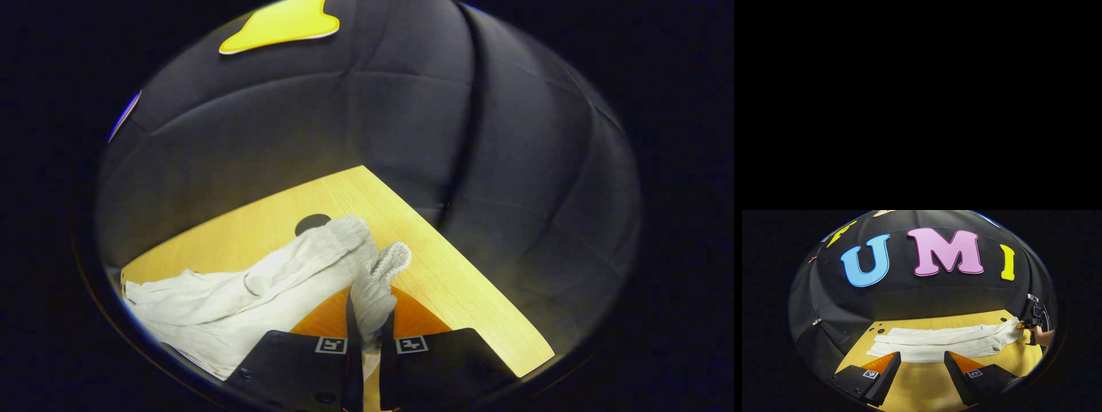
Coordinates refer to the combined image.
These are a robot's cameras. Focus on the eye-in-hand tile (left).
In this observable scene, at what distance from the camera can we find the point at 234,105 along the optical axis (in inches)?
6.34

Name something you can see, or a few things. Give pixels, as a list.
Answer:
- gathered waist (367,252)
